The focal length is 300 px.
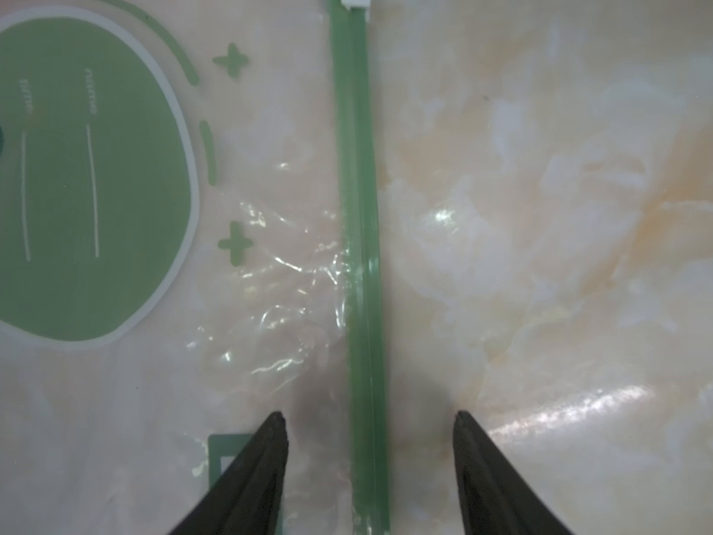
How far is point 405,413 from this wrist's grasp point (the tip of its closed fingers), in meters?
0.013

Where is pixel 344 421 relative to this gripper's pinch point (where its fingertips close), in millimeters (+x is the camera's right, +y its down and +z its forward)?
(-9, 1, 7)

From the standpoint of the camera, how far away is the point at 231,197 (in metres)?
0.106

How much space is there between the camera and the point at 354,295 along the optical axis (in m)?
0.101

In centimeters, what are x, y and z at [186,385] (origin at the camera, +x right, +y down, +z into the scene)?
(-6.0, 3.9, 11.0)

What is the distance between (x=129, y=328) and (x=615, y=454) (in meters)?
0.168

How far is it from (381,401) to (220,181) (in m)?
0.090

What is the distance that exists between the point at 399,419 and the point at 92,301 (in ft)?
0.384

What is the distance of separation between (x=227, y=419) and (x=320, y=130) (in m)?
0.099

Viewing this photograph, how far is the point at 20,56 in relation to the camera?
116 millimetres

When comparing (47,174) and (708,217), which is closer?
(708,217)

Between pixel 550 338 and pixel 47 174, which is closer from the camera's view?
pixel 550 338

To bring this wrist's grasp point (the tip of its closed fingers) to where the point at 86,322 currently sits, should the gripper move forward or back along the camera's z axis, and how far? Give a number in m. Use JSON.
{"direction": "forward", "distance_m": 0.019}

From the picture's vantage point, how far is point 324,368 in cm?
10.3

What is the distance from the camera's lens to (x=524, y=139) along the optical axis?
0.302ft

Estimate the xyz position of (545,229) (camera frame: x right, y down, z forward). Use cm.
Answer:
(6.0, -1.1, 9.2)

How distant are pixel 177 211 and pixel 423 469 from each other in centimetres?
11.8

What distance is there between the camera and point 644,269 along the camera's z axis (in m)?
0.088

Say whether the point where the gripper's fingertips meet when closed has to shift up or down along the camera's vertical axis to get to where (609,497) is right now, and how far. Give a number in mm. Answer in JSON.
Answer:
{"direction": "down", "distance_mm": 20}

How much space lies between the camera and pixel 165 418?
112 millimetres

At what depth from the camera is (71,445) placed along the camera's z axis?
0.384 feet

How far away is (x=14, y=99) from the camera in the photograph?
11.6 cm

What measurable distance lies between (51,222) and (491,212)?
157 mm

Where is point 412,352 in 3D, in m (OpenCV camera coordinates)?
(0.019, 0.026, 0.099)
